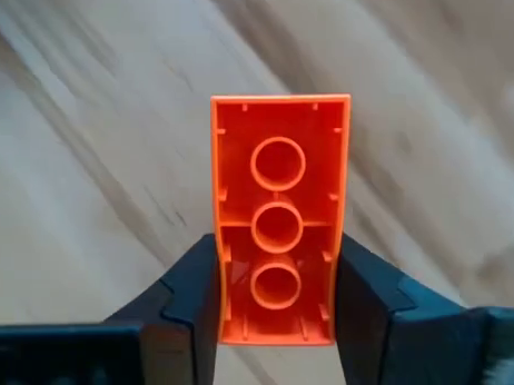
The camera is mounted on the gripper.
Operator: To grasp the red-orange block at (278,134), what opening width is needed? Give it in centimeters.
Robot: 3.1 centimeters
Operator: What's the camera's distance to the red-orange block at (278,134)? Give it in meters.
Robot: 0.089 meters
